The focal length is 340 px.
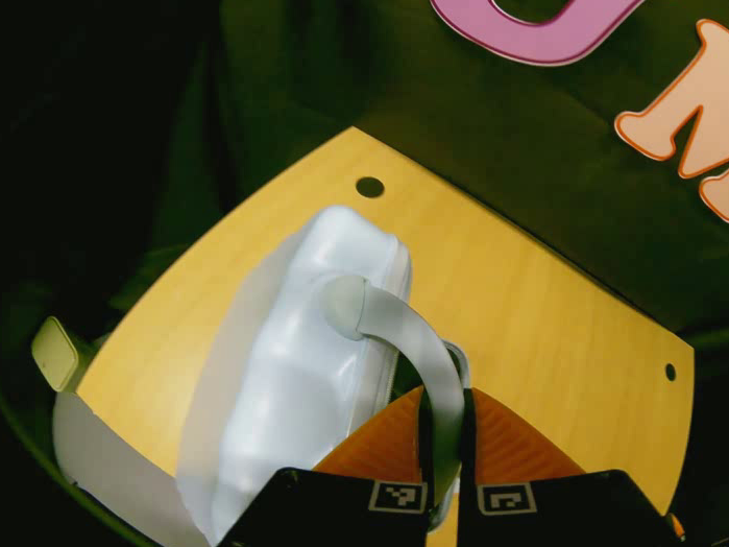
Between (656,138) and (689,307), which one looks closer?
(656,138)

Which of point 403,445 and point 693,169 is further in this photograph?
point 693,169

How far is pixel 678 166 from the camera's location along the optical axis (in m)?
0.305

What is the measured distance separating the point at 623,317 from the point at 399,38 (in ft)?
2.461

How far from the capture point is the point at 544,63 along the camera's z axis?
325 millimetres

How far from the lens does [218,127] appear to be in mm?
758

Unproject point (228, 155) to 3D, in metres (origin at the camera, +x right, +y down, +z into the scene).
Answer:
(-0.405, -0.361, 0.841)

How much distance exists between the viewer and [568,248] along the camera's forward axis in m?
0.564

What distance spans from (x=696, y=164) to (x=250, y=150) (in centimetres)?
99.6

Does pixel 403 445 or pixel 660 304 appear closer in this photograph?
pixel 403 445

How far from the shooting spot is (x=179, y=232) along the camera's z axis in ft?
3.074

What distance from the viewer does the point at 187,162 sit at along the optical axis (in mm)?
776

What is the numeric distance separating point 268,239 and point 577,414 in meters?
0.570

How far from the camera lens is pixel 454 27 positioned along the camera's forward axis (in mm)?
357

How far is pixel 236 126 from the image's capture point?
759mm

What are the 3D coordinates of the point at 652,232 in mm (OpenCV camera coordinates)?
(494, -78, 417)

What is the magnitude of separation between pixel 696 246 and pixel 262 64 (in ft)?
3.251

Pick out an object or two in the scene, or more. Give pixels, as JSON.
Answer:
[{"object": "pale blue suitcase lid", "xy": [296, 386]}]
